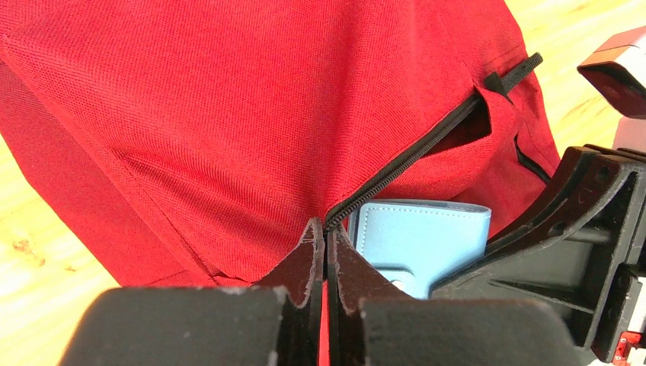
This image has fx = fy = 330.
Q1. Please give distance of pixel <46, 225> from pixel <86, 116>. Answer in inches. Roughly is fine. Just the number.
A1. 5

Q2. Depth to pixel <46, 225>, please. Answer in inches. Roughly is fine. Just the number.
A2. 10

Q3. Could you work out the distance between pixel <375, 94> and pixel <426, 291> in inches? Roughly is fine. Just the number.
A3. 5

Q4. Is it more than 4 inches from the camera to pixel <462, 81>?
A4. Yep.

